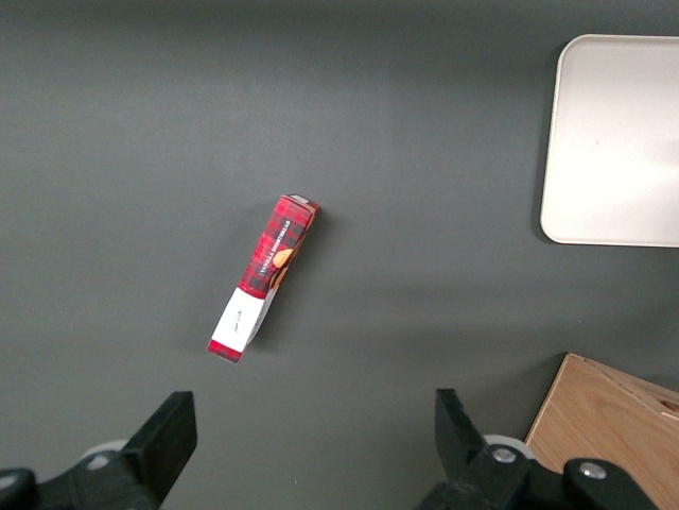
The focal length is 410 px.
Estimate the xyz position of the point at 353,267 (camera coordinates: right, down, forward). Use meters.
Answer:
(0.016, 0.009, 0.573)

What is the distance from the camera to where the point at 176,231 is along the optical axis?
55.9cm

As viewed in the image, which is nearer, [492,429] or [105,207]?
[105,207]

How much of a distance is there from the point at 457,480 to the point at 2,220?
579mm

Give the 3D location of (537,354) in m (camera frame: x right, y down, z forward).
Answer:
(0.283, 0.136, 0.594)

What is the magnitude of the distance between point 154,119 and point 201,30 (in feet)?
0.418

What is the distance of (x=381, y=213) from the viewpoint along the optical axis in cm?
56.1

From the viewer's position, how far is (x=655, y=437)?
0.412m

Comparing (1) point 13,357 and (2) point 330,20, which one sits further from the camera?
(1) point 13,357

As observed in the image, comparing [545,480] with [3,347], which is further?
[3,347]

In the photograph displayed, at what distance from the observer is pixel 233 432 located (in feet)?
1.996

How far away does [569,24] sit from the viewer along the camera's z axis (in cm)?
52.4

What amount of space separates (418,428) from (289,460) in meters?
0.200

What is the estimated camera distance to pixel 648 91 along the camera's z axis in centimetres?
54.3

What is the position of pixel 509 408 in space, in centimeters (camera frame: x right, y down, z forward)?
(24.9, 22.0, 60.9)

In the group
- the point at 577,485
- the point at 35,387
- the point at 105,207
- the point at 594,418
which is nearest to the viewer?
the point at 577,485

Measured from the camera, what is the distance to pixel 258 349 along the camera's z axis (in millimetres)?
592

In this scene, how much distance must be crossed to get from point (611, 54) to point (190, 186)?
1.895 feet

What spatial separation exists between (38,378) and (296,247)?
0.439 meters

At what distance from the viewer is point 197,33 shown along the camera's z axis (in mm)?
518

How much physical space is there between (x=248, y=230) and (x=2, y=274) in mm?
292

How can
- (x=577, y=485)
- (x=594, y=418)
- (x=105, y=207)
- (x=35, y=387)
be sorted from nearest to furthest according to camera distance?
1. (x=577, y=485)
2. (x=594, y=418)
3. (x=105, y=207)
4. (x=35, y=387)

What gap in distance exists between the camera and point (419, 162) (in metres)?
0.550
